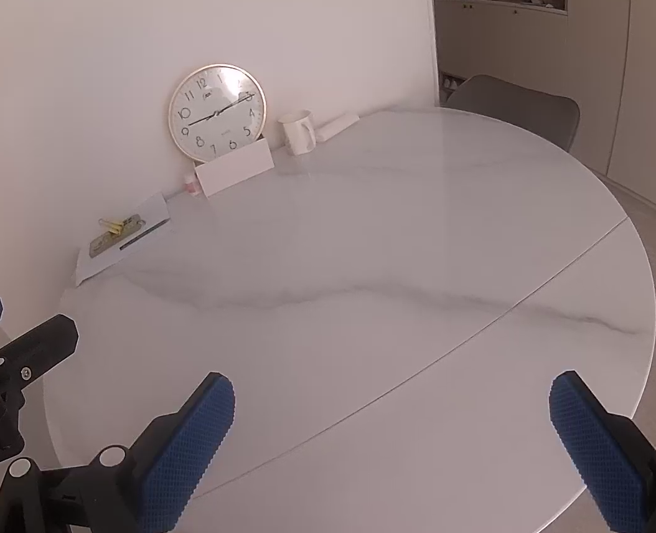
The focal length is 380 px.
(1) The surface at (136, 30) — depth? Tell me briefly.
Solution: I'd say 27.0 inches.
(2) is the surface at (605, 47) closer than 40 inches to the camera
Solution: No
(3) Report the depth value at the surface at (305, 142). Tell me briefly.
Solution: 37.9 inches from the camera.
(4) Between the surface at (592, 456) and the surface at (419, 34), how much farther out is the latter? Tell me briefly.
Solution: By about 37.6 inches.
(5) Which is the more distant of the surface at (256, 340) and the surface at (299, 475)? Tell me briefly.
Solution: Probably the surface at (256, 340).
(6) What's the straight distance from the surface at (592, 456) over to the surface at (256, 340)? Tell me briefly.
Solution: It's about 20.2 inches.
